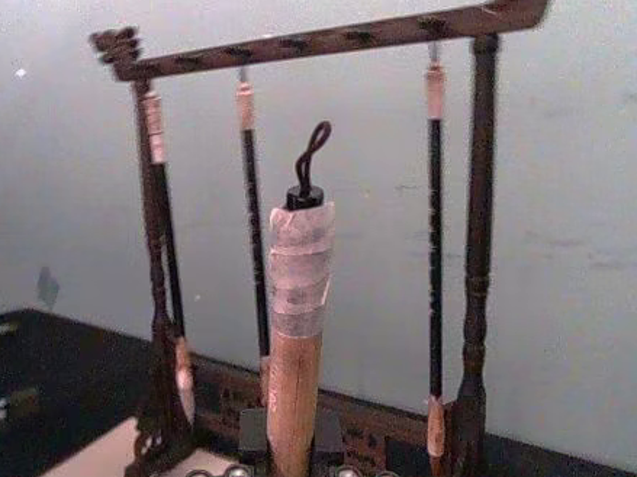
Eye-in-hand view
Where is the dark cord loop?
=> The dark cord loop is on top of the wooden handle with the pale wrapping.
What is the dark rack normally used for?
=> It is normally used for hanging brushes.
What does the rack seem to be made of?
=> Dark wood
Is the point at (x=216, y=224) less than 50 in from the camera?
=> Yep.
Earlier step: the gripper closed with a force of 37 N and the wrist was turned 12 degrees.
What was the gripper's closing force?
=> 37 N
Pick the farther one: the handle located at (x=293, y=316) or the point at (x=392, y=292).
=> The point at (x=392, y=292).
